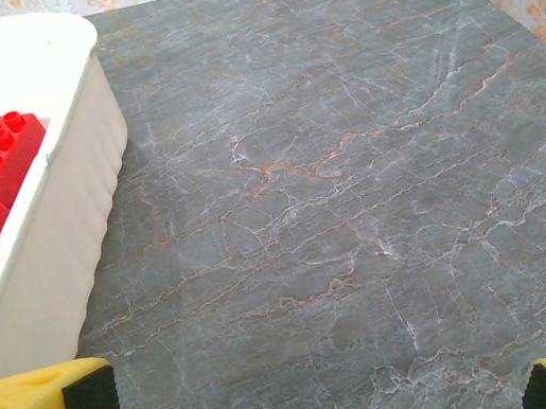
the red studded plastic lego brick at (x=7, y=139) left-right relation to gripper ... Left
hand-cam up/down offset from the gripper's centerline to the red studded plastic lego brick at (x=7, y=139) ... 0.015 m up
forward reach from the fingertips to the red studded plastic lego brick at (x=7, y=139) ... 0.155 m
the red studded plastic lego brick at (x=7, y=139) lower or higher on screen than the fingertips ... Higher
